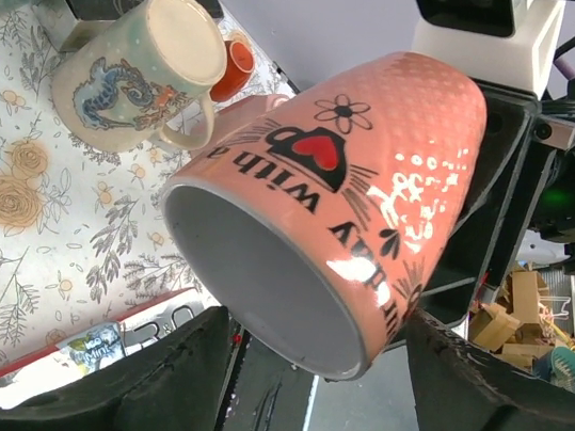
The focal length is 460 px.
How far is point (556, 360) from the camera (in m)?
2.773
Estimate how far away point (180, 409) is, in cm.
10.1
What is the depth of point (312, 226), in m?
0.091
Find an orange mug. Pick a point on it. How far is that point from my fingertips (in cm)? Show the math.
Where the fingertips would meet: at (314, 314), depth ≈ 14.9 cm
Orange mug: at (310, 209), depth ≈ 9.2 cm
Forward = object depth − fingertip depth = 9.2 − 14.9 = -5.7 cm
Right of the fingertips ≈ 0.0 cm
Down from the fingertips ≈ -2.8 cm
Distance = √(forward² + right² + down²) = √((-5.7)² + 0.0² + (-2.8)²) = 6.4 cm
